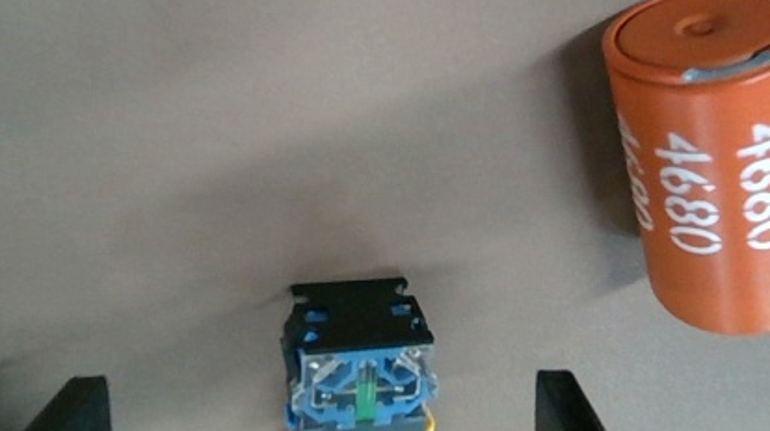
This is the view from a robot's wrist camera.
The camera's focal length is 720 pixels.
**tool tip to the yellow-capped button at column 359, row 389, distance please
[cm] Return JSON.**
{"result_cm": 1.5}

